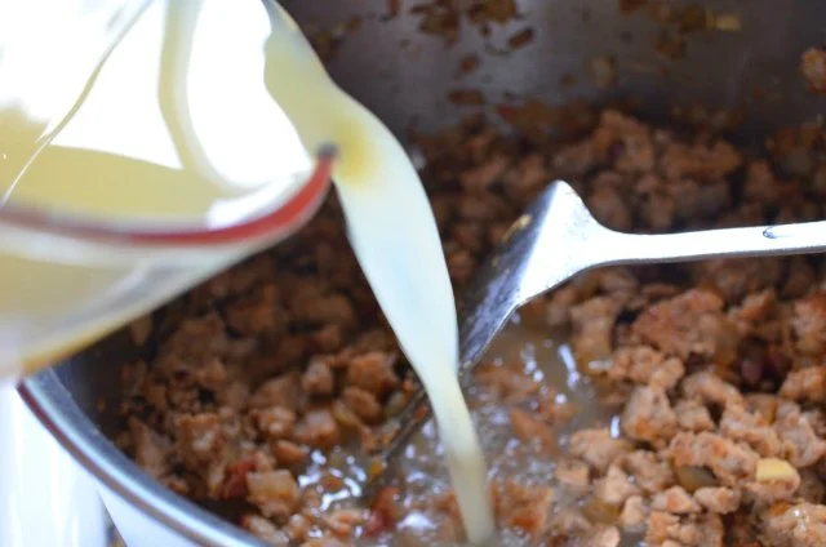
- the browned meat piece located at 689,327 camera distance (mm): 401
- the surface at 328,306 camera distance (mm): 412
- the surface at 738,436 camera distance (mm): 373
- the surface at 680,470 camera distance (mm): 375
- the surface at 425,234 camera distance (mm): 349
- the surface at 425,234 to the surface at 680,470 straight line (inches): 3
